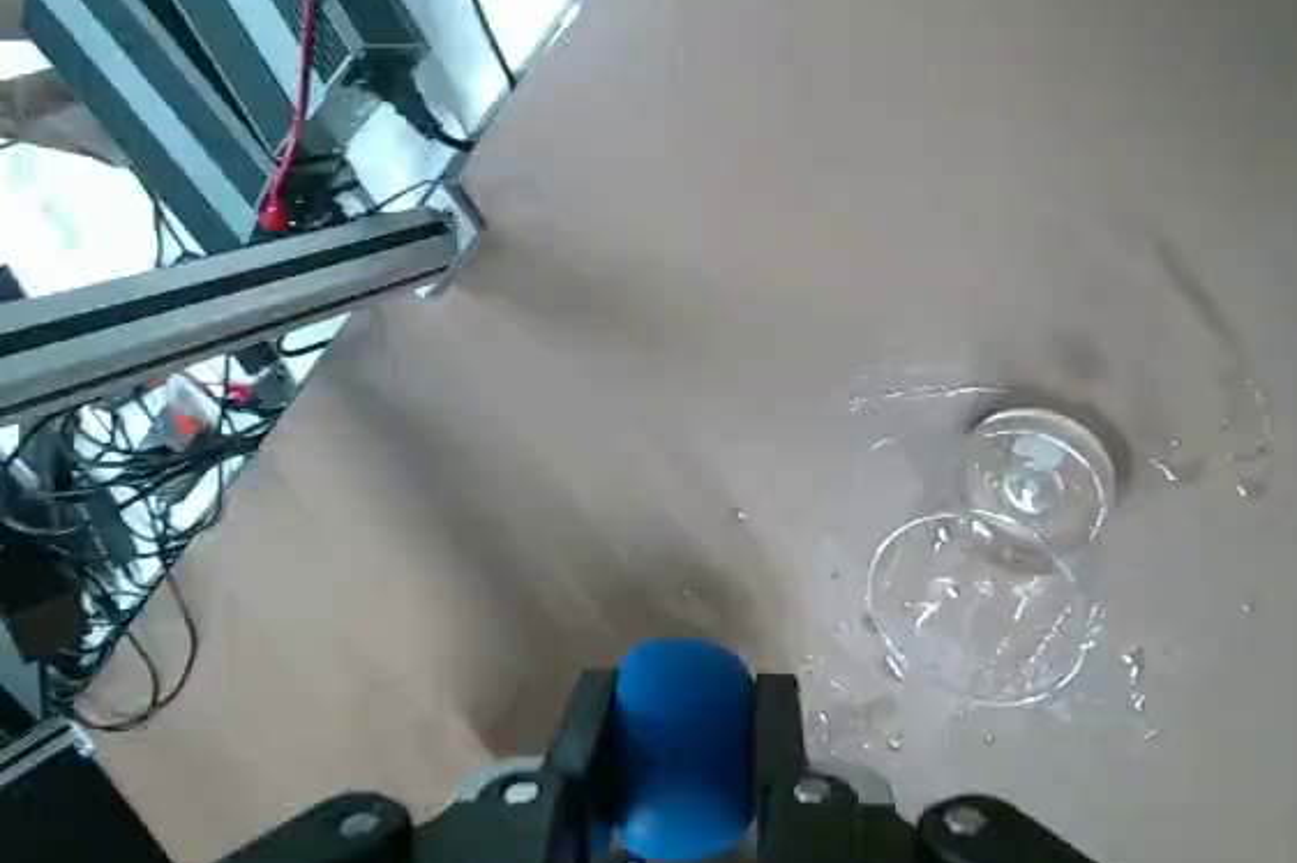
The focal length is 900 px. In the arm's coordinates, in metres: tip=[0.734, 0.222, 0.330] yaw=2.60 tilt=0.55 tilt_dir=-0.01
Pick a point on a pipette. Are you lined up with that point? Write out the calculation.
Pipette: at (681, 734)
Going straight down, the gripper lands at: (1046, 285)
Gap right in the image ≈ 0.010 m, after correcting for the viewing angle (in raw pixels, the point is left of the landing spot)
Gap up in the image ≈ 0.015 m, after correcting for the viewing angle (in raw pixels, the point is below the landing spot)
Image right, in the arm's axes = (cos(yaw), sin(yaw)) = (cos(2.60), sin(2.60)) = (-0.857, 0.516)
Image up, in the arm's axes = (-sin(yaw), cos(yaw)) = (-0.516, -0.857)
Move = gap right * image right + gap up * image up = 0.010 * (-0.857, 0.516) + 0.015 * (-0.516, -0.857) = (-0.016, -0.008) m
Target = tip + move = (0.734, 0.222) + (-0.016, -0.008) = (0.718, 0.214) m
Distance to move = sqrt((-0.016)^2 + (-0.008)^2) = 0.018 m
Lined up (within 0.02 m)? 0.018 < 0.02, so yes
